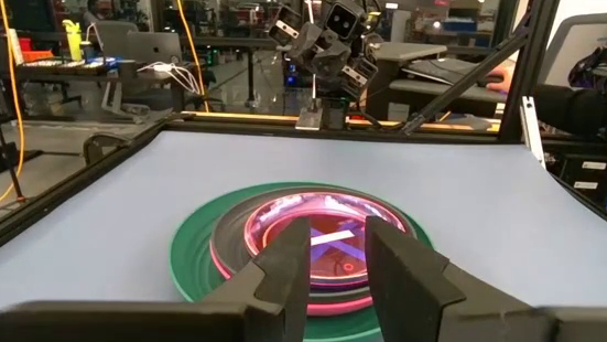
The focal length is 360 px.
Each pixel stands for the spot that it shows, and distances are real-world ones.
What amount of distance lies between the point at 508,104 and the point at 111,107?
2.65 m

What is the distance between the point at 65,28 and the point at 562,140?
2.65 metres

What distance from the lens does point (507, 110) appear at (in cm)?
73.6

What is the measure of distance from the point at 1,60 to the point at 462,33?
3762 millimetres

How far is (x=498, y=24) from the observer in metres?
3.58

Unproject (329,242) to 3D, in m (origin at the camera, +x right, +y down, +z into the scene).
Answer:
(0.026, 0.071, 0.356)

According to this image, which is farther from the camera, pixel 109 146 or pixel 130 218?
pixel 109 146

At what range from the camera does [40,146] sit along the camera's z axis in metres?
2.86

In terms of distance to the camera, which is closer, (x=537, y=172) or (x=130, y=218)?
(x=130, y=218)

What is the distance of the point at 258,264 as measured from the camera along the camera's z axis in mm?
72

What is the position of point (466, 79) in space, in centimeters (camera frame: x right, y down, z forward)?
(33.1, -18.5, 72.0)

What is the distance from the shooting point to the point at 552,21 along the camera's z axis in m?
0.66

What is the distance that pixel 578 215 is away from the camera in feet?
1.57

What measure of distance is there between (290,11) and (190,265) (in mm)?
415

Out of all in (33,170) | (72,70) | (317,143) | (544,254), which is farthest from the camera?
(33,170)

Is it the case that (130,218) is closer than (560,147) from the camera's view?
Yes

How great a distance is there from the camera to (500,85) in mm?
993

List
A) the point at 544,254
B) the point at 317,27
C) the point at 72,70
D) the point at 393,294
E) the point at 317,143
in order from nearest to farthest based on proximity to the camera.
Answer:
1. the point at 393,294
2. the point at 544,254
3. the point at 317,27
4. the point at 317,143
5. the point at 72,70

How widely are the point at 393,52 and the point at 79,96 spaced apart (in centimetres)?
341.8

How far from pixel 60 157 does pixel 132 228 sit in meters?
2.79

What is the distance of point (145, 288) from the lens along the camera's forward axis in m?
0.33

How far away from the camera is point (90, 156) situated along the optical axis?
0.61 meters

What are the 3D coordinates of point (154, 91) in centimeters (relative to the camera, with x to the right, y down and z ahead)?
(-108.5, -58.3, 258.3)
